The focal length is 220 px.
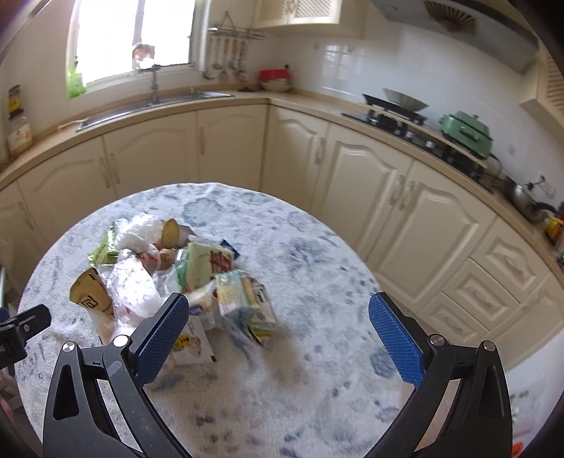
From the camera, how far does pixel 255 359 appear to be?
0.177 m

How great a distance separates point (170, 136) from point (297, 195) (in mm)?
696

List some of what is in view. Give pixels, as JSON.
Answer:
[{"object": "bright window", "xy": [130, 39]}, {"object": "green lidded electric pot", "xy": [467, 132]}]

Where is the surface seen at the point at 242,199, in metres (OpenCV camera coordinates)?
(-0.059, -0.055, 0.366)

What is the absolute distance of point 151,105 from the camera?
746 millimetres

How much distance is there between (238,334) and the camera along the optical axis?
0.194 metres

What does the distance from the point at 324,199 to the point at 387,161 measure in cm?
38.1

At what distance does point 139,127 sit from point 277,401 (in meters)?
0.896

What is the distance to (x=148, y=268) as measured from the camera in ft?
0.652

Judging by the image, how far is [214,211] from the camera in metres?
0.333

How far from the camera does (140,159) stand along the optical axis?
0.710m

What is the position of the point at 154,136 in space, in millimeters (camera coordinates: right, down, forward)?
(-486, -376, 702)

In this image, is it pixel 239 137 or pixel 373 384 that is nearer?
pixel 373 384

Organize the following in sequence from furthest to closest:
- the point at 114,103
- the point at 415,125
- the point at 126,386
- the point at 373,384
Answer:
the point at 114,103
the point at 415,125
the point at 373,384
the point at 126,386

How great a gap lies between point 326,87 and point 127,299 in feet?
5.171

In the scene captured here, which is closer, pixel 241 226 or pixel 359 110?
pixel 241 226

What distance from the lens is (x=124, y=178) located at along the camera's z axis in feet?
2.302

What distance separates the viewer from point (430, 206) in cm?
65.0
